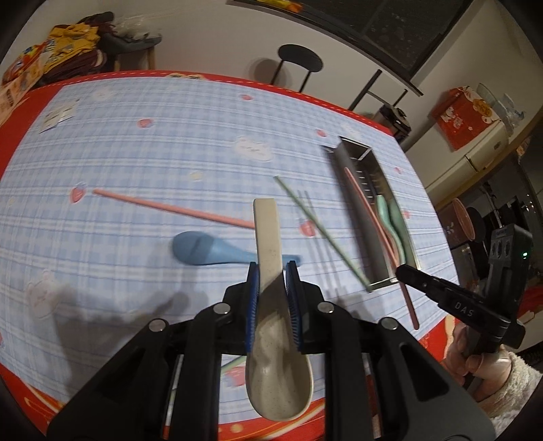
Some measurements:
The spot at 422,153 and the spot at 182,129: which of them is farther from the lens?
the spot at 422,153
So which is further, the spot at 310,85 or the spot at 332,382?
the spot at 310,85
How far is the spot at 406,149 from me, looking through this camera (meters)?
1.804 meters
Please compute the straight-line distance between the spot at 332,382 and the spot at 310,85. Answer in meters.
1.481 meters
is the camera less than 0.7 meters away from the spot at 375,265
yes
